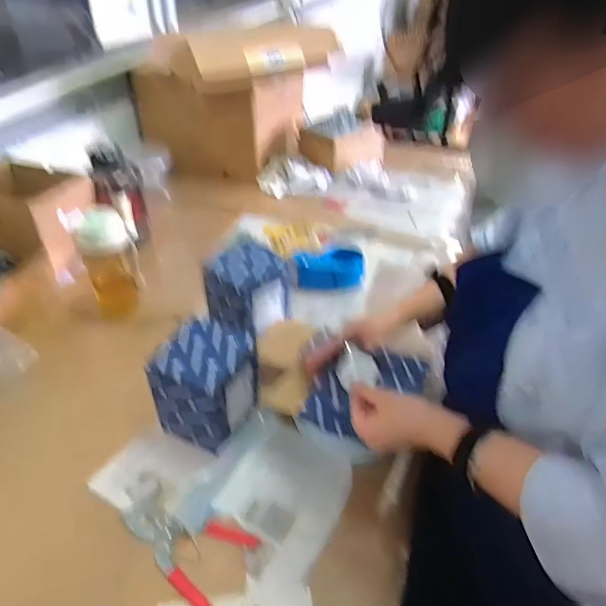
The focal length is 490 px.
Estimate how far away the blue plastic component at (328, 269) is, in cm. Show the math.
Edge pixels: (296, 271), (365, 266)
Real size ≈ 13.3 cm
Apparent size = √((365 - 296)² + (271 - 266)²) = 69 px
Depth = focal length · real size / apparent size = 490 · 13.3 / 69 = 94.4 cm
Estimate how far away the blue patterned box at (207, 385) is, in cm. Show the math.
Edge pixels: (207, 317), (207, 451)
Real size ≈ 18.3 cm
Apparent size = 451 - 317 = 134 px
Depth = focal length · real size / apparent size = 490 · 18.3 / 134 = 66.9 cm
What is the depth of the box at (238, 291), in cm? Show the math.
Edge pixels: (252, 237), (253, 335)
Real size ≈ 16.4 cm
Apparent size = √((253 - 252)² + (335 - 237)²) = 98 px
Depth = focal length · real size / apparent size = 490 · 16.4 / 98 = 82.0 cm
